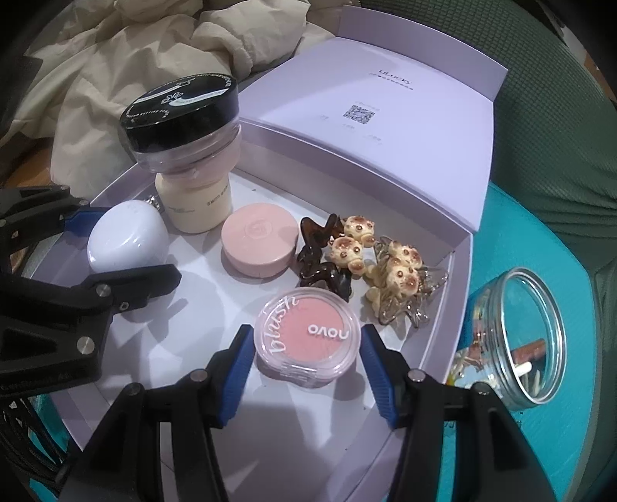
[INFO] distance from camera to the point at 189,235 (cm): 16.4
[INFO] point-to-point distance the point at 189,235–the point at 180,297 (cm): 5.0
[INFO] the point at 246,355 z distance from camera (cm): 10.3
